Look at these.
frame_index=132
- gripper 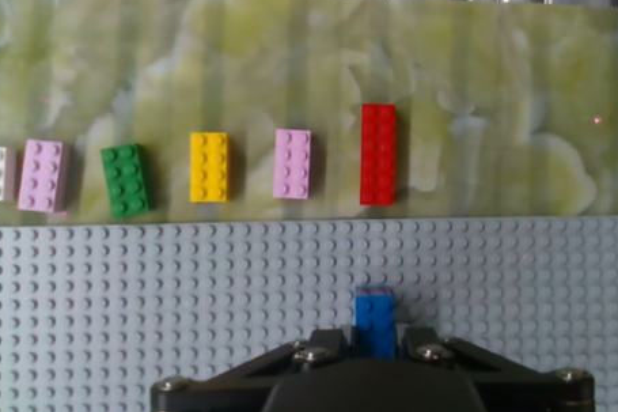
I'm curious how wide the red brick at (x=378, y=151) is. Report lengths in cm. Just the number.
1.6
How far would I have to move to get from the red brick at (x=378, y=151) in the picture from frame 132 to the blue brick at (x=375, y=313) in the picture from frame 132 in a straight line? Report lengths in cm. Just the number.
7.3
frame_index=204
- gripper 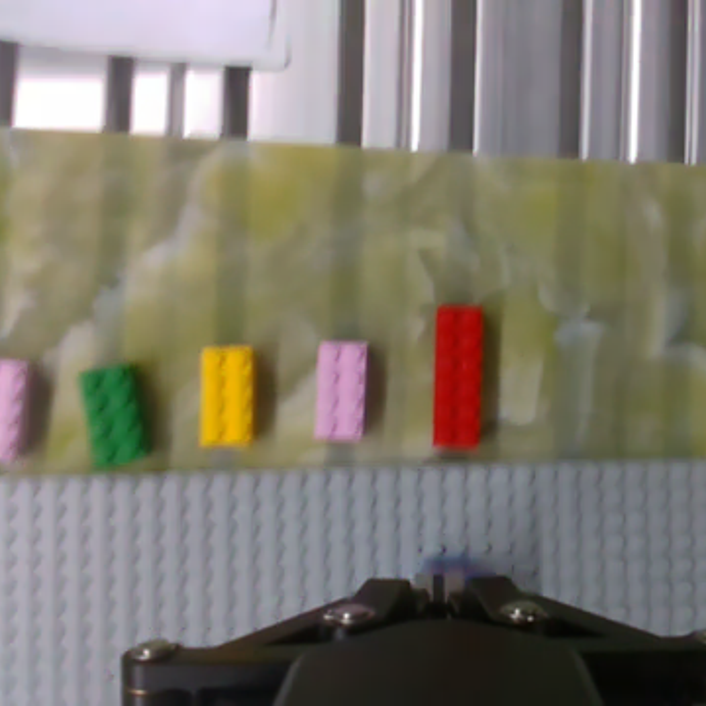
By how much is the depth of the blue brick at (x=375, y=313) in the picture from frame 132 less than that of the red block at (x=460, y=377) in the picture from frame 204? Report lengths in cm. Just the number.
4.2
